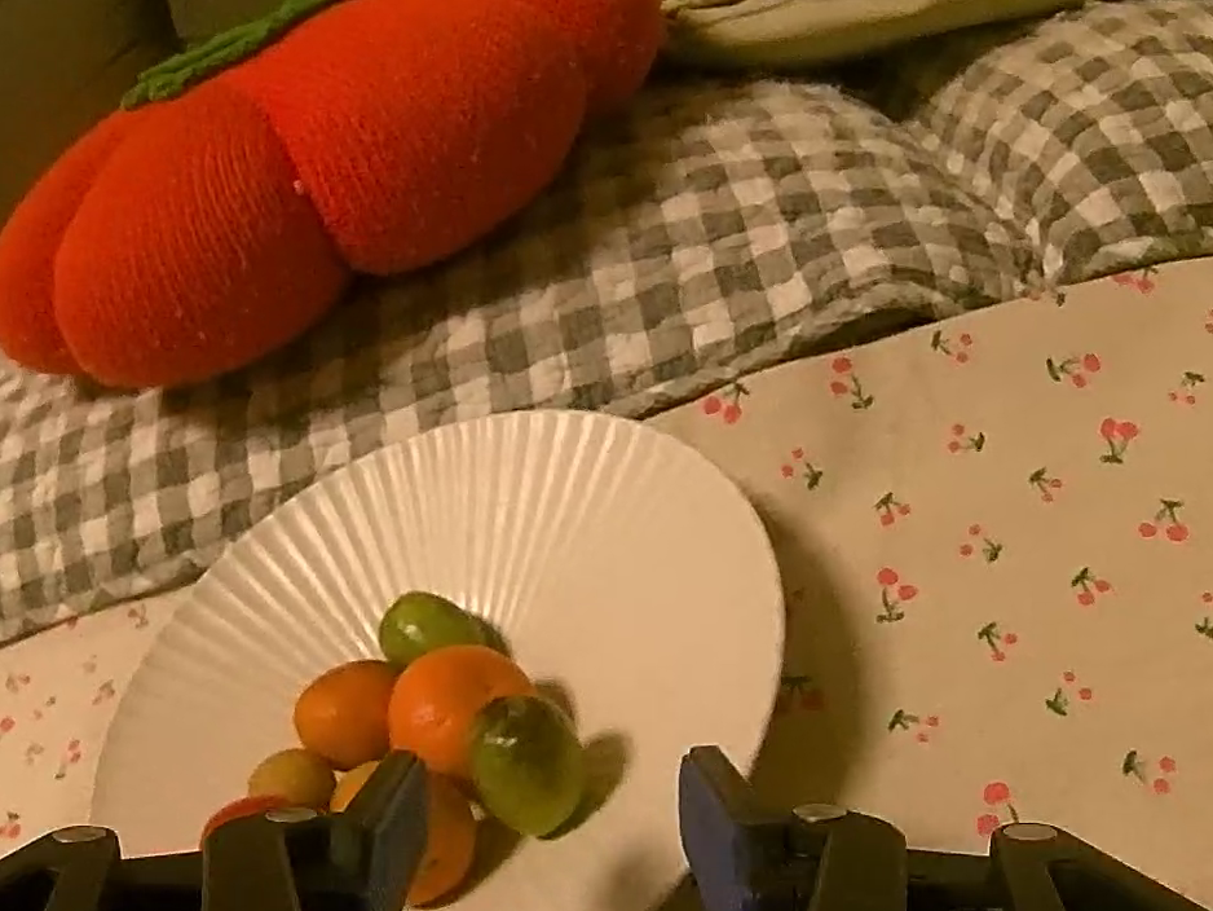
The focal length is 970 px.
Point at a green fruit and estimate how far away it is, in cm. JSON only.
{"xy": [521, 746], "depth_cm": 21.6}
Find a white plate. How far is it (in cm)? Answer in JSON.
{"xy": [621, 564], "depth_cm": 27.7}
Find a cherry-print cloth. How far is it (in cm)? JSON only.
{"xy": [1124, 559], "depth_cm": 23.3}
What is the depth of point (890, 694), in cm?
24.0
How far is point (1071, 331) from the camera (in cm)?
27.9
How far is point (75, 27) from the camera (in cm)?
74.6
